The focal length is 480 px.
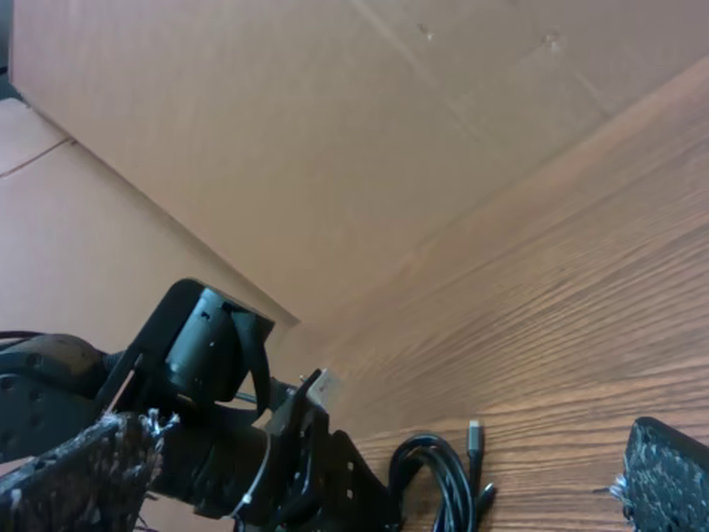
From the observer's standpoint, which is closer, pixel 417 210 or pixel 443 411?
pixel 443 411

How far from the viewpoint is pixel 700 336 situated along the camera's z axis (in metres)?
0.266

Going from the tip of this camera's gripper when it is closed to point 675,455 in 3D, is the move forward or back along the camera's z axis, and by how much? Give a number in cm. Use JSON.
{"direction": "back", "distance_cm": 1.9}

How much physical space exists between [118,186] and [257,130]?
1.641ft

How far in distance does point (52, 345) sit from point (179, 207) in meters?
0.791

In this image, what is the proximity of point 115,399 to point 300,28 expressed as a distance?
53.6 centimetres

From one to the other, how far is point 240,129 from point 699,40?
2.127ft

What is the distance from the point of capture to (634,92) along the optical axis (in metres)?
0.512

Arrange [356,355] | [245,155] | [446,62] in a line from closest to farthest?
[446,62]
[356,355]
[245,155]

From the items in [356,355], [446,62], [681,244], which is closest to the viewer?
[681,244]

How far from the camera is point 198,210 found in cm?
102.3

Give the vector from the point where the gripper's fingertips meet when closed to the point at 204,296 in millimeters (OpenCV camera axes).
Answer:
(-99, -16, 208)

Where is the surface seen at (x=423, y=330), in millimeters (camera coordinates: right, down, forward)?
(84, 78, 579)

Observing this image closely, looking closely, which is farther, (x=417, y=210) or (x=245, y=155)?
(x=245, y=155)

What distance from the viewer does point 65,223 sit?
104.1cm

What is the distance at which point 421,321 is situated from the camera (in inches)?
23.60

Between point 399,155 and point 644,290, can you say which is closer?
point 644,290

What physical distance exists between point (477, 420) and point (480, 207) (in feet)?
1.257

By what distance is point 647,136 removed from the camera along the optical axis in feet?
1.471

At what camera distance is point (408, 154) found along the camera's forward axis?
0.703 meters

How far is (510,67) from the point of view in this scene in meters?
0.557

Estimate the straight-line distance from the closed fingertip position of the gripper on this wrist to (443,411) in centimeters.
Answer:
35.9

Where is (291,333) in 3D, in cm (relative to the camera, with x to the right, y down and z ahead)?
(-14.6, 15.9, 115.4)

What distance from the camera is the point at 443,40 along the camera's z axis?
570 mm

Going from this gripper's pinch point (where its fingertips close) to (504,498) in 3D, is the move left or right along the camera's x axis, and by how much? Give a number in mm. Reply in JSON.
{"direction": "right", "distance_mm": 92}

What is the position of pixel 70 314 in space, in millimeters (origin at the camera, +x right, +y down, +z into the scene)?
(-551, 94, 980)

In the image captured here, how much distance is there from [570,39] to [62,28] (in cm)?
81.3
